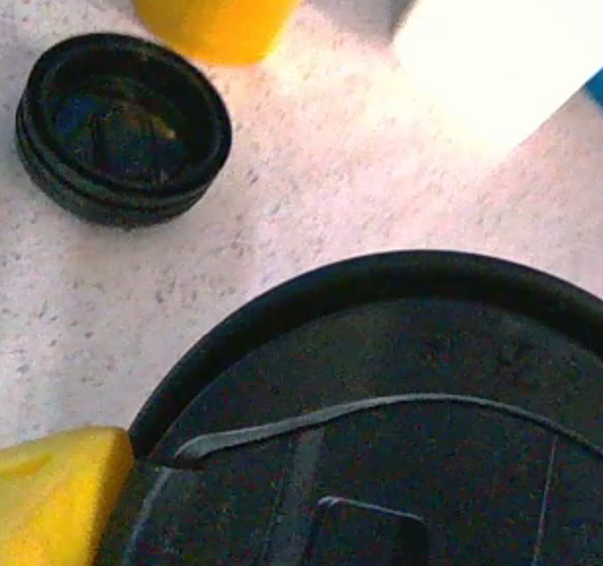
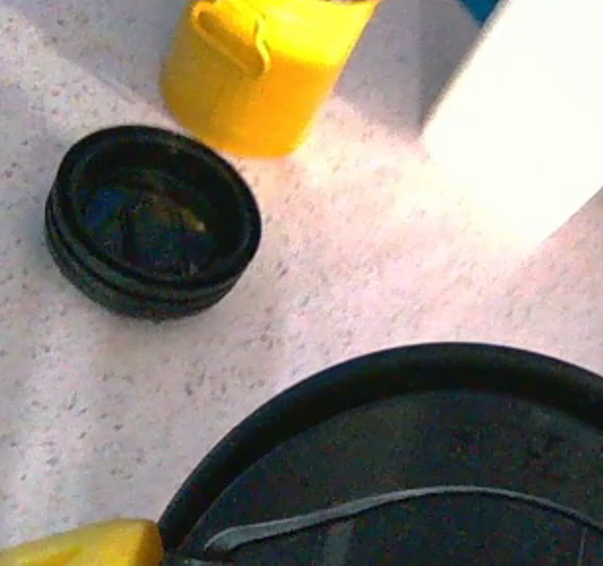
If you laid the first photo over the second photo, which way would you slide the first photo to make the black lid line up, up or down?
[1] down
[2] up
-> [1] down
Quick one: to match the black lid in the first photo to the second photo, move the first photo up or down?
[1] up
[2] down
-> [2] down
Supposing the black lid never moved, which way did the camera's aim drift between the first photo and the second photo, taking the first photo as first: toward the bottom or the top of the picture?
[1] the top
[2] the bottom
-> [1] the top
